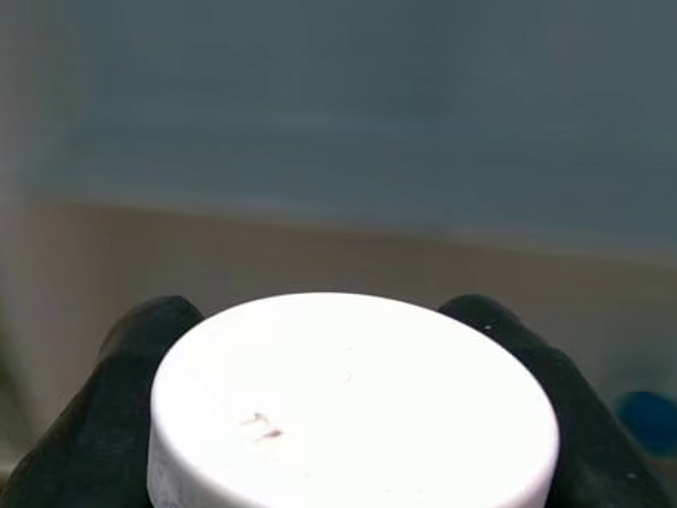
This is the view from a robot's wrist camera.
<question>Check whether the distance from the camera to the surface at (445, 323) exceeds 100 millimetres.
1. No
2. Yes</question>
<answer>1. No</answer>
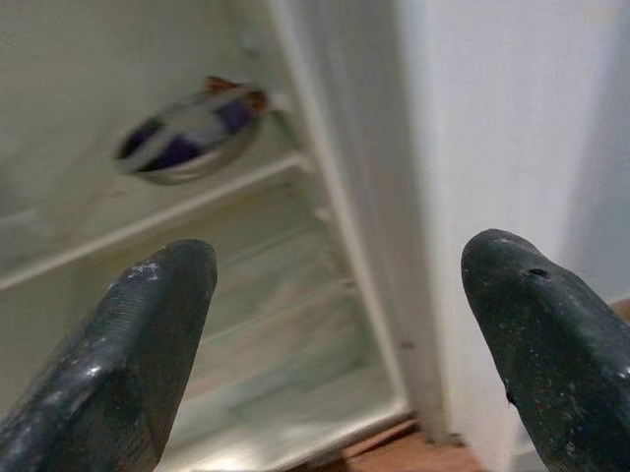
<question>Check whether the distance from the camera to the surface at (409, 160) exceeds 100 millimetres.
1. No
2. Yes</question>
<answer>2. Yes</answer>
